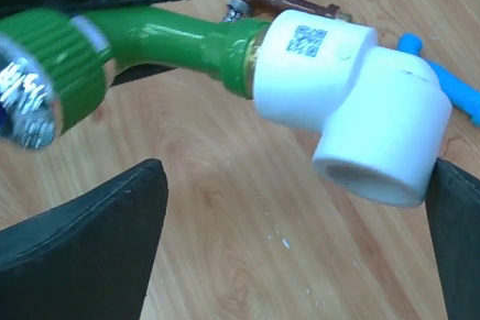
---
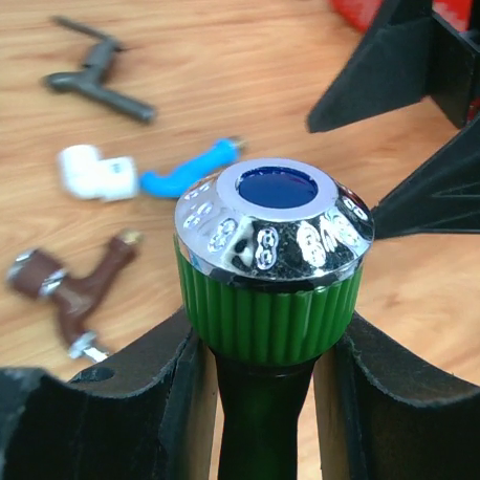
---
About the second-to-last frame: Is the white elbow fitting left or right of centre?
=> right
